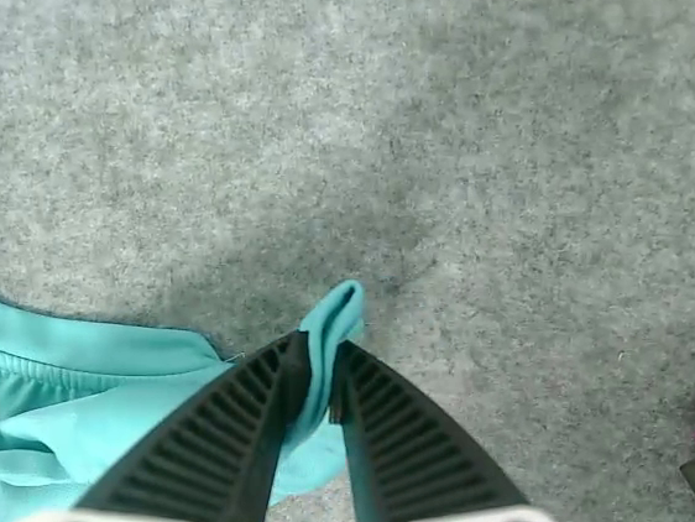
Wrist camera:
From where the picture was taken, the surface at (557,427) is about 8.8 inches away.
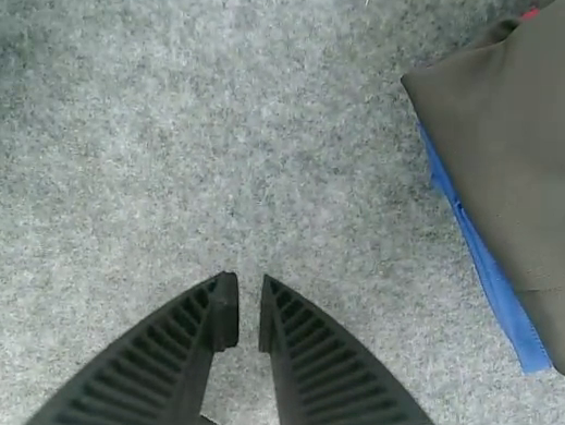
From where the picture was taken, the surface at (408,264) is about 10.3 inches away.
